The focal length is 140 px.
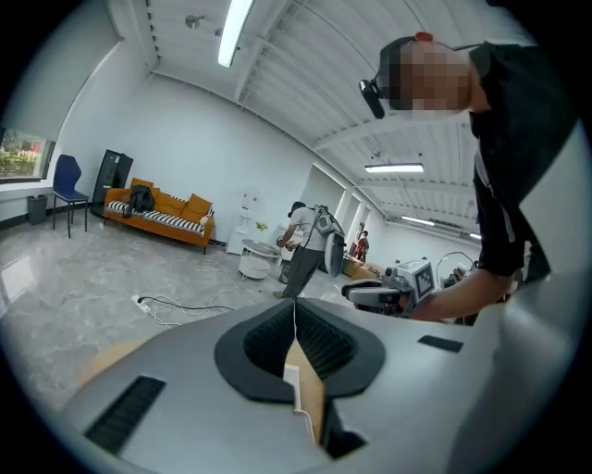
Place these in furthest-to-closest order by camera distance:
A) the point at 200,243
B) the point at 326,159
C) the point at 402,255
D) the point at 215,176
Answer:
the point at 402,255
the point at 326,159
the point at 215,176
the point at 200,243

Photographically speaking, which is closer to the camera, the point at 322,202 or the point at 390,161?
the point at 390,161

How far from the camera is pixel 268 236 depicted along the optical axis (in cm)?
309.2

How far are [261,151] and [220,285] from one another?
8.345 ft

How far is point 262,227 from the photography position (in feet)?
6.645

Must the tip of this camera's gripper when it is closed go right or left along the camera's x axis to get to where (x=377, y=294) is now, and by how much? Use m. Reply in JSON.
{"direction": "right", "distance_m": 0.144}

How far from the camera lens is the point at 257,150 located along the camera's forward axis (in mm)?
2523

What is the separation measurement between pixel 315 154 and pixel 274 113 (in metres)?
1.402

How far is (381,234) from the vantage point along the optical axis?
5415mm

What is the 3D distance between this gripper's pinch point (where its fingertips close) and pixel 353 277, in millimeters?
4375

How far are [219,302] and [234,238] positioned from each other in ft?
4.691

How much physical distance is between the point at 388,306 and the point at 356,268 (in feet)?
13.852

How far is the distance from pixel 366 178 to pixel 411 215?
2318 mm

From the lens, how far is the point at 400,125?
1.308 m

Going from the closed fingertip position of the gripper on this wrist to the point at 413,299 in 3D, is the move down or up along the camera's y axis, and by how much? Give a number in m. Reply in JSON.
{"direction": "down", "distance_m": 0.071}

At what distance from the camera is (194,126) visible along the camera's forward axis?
1.804m

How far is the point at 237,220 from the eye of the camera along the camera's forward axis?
2371 millimetres

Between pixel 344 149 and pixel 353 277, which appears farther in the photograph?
pixel 353 277

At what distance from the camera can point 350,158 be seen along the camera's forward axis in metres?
3.078

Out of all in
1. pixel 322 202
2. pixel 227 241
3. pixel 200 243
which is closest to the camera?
pixel 200 243

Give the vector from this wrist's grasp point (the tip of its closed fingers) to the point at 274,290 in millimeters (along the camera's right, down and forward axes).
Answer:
(-283, 721, 1680)

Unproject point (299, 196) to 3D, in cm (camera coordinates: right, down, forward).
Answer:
(11.1, -87.4, 328.0)

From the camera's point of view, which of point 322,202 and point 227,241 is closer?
point 227,241

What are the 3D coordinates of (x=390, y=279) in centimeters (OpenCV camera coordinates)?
(20.3, 9.8, 25.3)

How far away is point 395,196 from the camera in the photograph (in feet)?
12.646

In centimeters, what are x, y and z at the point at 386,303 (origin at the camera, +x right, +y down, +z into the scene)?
(17.1, 13.1, 21.7)

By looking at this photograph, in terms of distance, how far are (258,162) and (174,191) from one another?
1681mm
